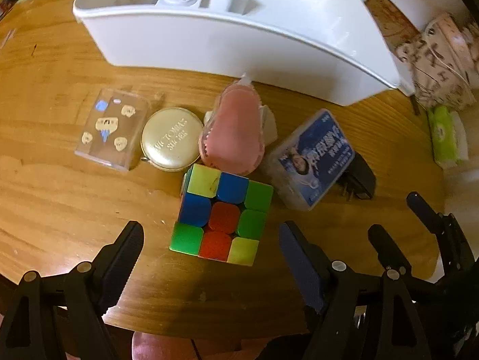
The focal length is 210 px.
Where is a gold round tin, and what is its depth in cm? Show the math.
Position in the image: (170, 138)
Edges: (167, 171), (175, 107)
Apparent size = √((175 − 167)² + (171 − 107)²) = 64 px
Real size ≈ 5.2 cm
Distance = focal length × real size / apparent size = 210 × 5.2 / 64 = 17.1 cm
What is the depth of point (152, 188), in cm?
16.8
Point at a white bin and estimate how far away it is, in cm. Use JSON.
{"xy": [311, 32], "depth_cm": 22.5}
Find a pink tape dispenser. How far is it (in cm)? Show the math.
Position in the image: (232, 146)
Edges: (212, 115), (263, 136)
Apparent size = √((263 − 212)² + (136 − 115)²) = 55 px
Real size ≈ 3.9 cm
Distance = focal length × real size / apparent size = 210 × 3.9 / 55 = 14.9 cm
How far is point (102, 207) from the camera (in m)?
0.159
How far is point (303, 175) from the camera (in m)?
0.153
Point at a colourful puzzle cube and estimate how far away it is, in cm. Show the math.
Position in the image: (224, 208)
Edges: (209, 258), (231, 174)
Apparent size = √((231 − 209)² + (258 − 174)²) = 87 px
Real size ≈ 5.2 cm
Distance = focal length × real size / apparent size = 210 × 5.2 / 87 = 12.6 cm
